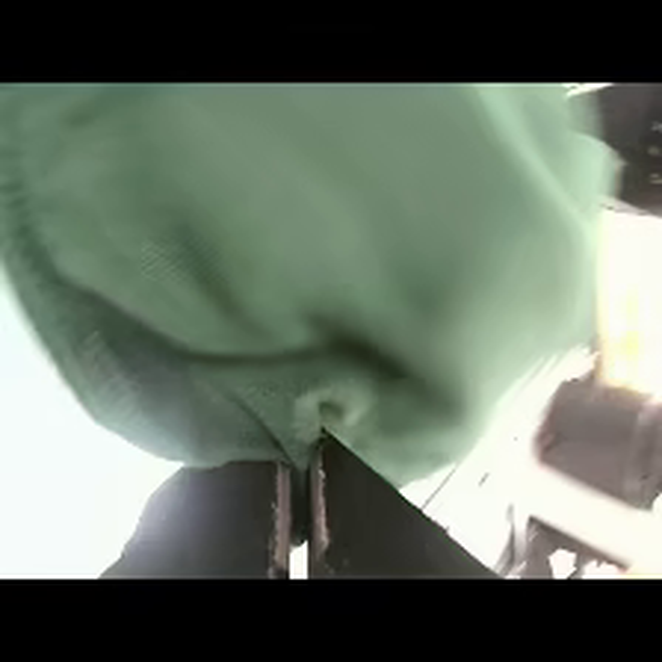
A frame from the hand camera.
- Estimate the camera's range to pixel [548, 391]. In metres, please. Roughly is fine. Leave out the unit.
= 0.58
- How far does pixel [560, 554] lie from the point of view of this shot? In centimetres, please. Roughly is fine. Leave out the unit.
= 59
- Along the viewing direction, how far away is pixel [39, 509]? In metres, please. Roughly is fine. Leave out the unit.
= 0.22
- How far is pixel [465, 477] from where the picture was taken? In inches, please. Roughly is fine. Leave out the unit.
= 18
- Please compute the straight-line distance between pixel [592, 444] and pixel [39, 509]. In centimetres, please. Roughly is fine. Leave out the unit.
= 46
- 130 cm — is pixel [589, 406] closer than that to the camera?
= Yep
